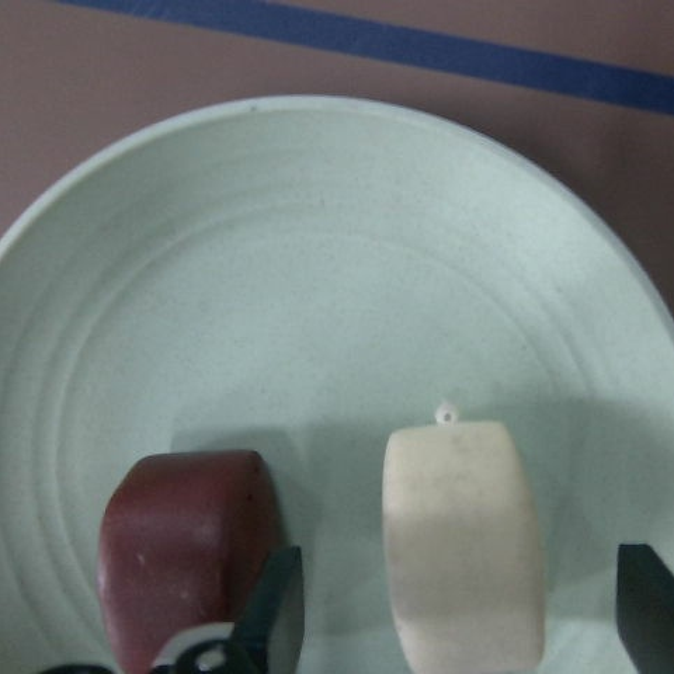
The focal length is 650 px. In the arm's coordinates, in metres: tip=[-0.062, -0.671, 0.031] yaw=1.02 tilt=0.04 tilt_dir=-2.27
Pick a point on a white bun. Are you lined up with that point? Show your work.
White bun: pixel (459, 539)
Spot straight below the gripper: (457, 572)
Error right in the picture ≈ 0.001 m
Error up in the picture ≈ 0.012 m
Picture right, in the arm's axes = (cos(yaw), sin(yaw)) = (cos(1.02), sin(1.02)) = (0.523, 0.852)
Picture up, in the arm's axes = (-sin(yaw), cos(yaw)) = (-0.852, 0.523)
Move = error right × picture right + error up × picture up = 0.001 × (0.523, 0.852) + 0.012 × (-0.852, 0.523) = (-0.010, 0.007) m
Goal = tip + move = (-0.062, -0.671) + (-0.010, 0.007) = (-0.072, -0.664) m
Length of the move = √((-0.010)² + 0.007²) = 0.012 m
Lined up (within 0.02 m)? 0.012 < 0.02, so yes
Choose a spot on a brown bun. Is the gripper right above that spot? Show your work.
Brown bun: pixel (186, 539)
Spot straight below the gripper: (457, 572)
Error right in the picture ≈ -0.063 m
Error up in the picture ≈ 0.013 m
Picture right, in the arm's axes = (cos(yaw), sin(yaw)) = (cos(1.02), sin(1.02)) = (0.523, 0.852)
Picture up, in the arm's axes = (-sin(yaw), cos(yaw)) = (-0.852, 0.523)
Move = error right × picture right + error up × picture up = -0.063 × (0.523, 0.852) + 0.013 × (-0.852, 0.523) = (-0.044, -0.047) m
Goal = tip + move = (-0.062, -0.671) + (-0.044, -0.047) = (-0.106, -0.718) m
Length of the move = √((-0.044)² + (-0.047)²) = 0.064 m
Lined up (within 0.02 m)? 0.064 ≥ 0.02, so no
